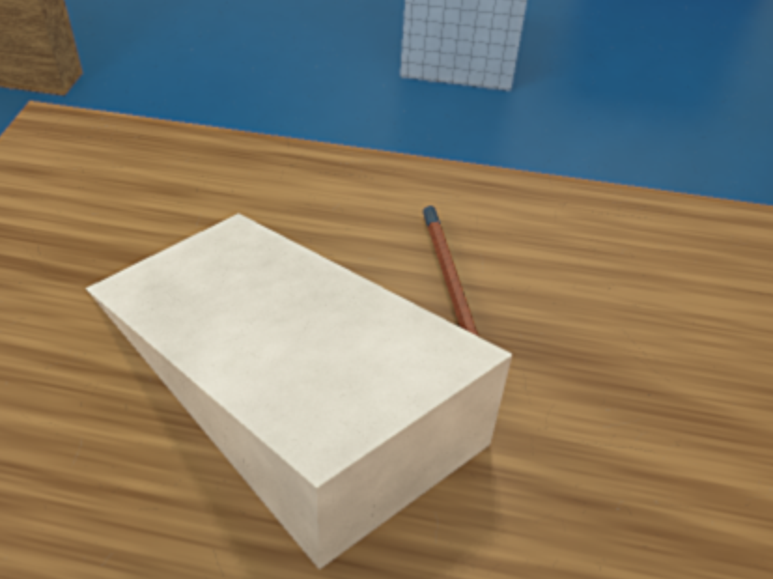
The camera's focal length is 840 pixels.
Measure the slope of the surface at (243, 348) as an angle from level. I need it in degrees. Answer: About 17 deg
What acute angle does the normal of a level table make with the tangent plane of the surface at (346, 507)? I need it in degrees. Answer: About 0 deg
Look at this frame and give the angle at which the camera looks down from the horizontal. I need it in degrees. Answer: About 46 deg
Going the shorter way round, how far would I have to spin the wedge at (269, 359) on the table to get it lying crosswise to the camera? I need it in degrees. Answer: About 49 deg
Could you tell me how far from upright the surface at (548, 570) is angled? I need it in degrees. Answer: About 90 deg
